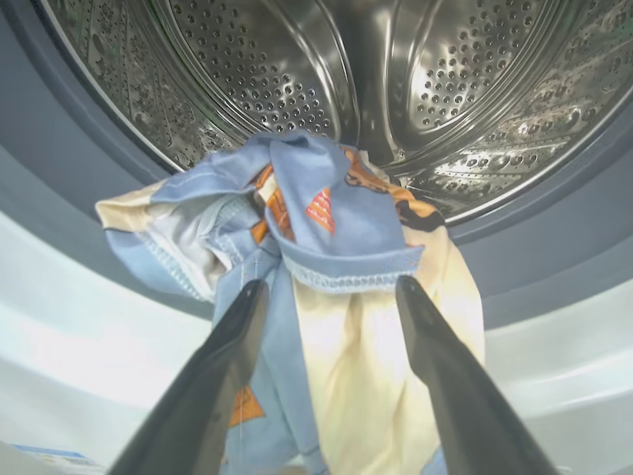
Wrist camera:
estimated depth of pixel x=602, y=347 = 15 centimetres.
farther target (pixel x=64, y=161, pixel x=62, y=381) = Pixel x=62, y=381.
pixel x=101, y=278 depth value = 17 centimetres.
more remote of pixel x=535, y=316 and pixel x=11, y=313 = Pixel x=11, y=313.
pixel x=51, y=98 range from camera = 16 centimetres.
